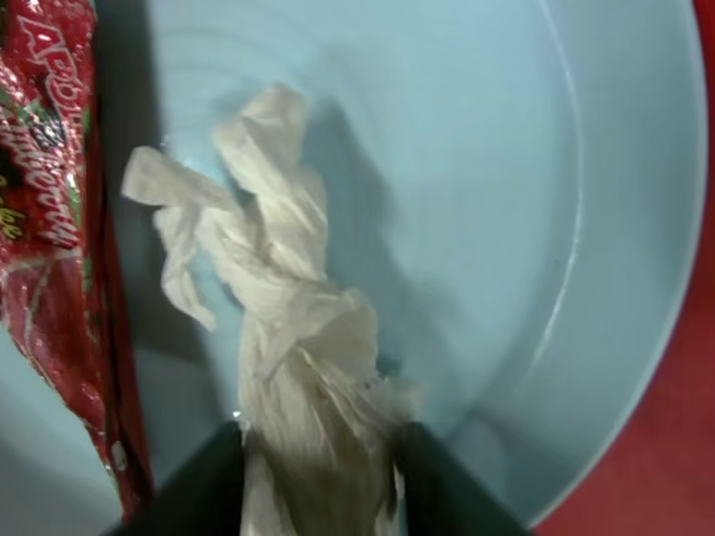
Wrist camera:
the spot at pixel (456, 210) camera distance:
9.5 cm
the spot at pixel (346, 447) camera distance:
8.6 cm
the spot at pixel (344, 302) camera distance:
9.1 cm
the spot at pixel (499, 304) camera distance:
9.6 cm
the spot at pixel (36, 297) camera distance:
10.4 cm
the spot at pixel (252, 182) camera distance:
9.1 cm
